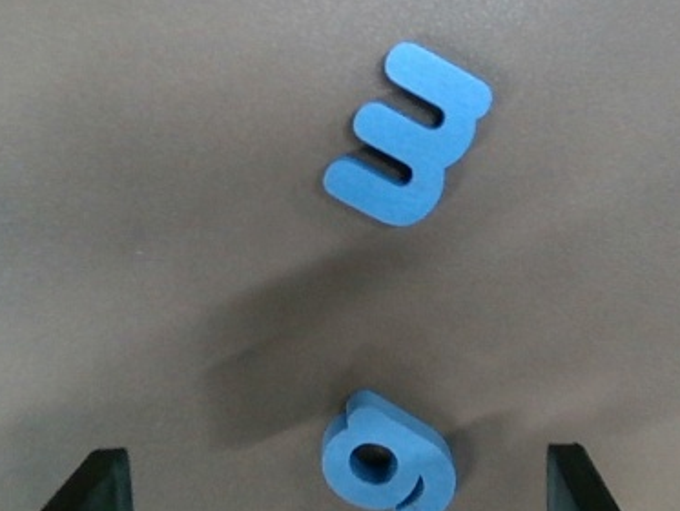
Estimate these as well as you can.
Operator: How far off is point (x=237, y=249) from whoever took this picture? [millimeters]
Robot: 160 mm, roughly.
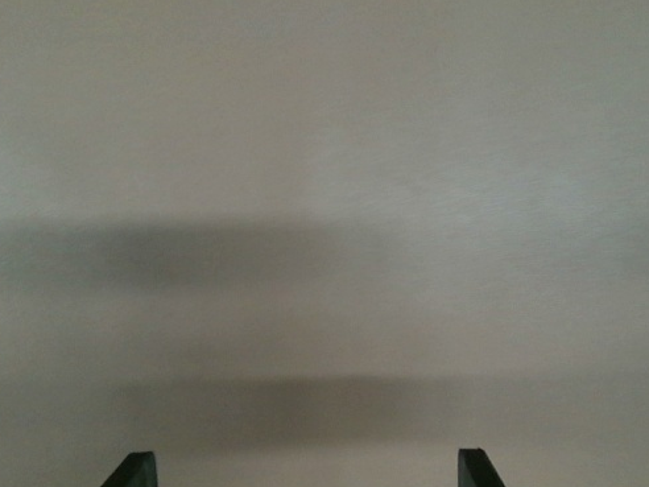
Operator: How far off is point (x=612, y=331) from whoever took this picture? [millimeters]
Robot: 235 mm, roughly.
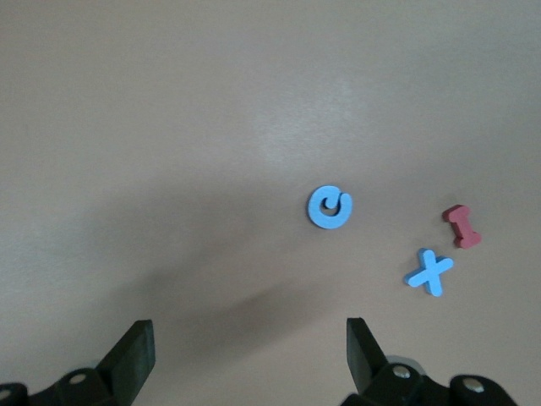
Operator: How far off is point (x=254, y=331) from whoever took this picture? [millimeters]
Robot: 251 mm, roughly.
